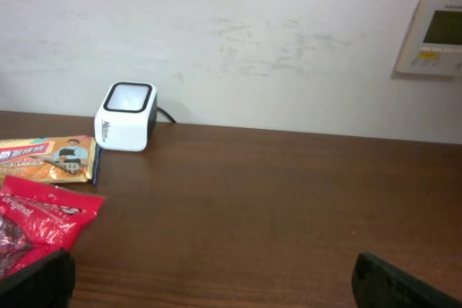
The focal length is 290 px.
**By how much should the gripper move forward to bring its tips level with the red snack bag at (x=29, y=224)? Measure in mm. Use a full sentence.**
Moving straight along its axis, the tool tip reaches the level of the red snack bag at (x=29, y=224) after 154mm.

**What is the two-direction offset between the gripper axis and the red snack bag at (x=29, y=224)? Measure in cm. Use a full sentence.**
The in-plane displacement from the gripper axis to the red snack bag at (x=29, y=224) amounts to 17.8cm to the left and 10.1cm down.

